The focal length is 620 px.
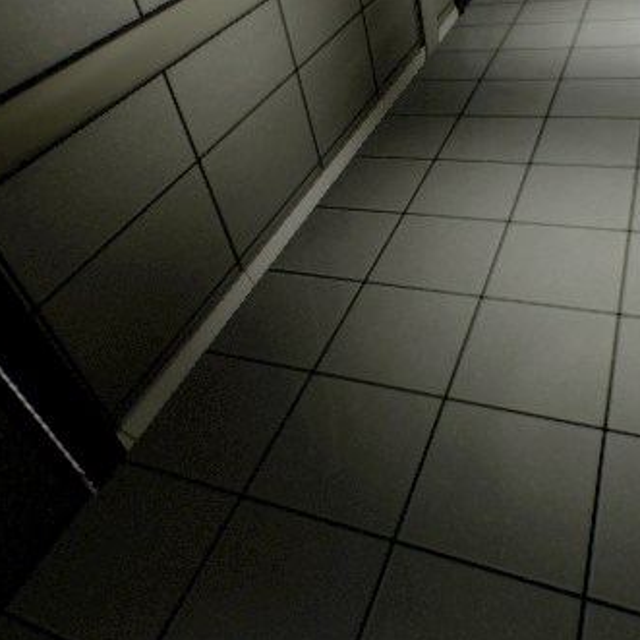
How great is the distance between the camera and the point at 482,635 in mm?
1557

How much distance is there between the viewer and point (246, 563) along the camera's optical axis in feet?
6.07

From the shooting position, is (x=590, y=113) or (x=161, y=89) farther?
(x=590, y=113)

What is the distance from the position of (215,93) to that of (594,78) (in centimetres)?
241

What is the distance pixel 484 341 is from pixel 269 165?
1239 millimetres

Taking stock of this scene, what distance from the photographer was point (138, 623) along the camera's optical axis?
71.4 inches

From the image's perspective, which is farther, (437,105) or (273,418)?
(437,105)

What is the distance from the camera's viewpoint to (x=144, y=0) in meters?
1.96

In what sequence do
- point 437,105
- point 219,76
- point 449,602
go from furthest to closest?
point 437,105
point 219,76
point 449,602

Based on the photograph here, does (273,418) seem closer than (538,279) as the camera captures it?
Yes

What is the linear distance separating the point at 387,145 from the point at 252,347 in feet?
5.14

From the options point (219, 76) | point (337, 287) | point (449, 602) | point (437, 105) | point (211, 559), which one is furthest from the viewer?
point (437, 105)

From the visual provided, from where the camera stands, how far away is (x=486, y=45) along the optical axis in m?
4.15

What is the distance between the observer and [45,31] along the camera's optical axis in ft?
5.55

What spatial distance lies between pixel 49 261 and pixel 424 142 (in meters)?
2.18

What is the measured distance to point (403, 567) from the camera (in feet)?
5.65

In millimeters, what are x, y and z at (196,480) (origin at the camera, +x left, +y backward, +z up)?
(379, -2093, -491)

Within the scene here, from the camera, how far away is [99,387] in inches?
83.1

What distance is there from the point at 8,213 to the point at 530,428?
1614 millimetres

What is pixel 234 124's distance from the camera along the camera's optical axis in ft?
8.10

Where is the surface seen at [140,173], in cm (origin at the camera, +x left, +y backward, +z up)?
(59, -208, 50)

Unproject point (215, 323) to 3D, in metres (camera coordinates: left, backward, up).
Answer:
(0.40, -2.55, 0.00)

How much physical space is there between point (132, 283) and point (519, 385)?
1334mm
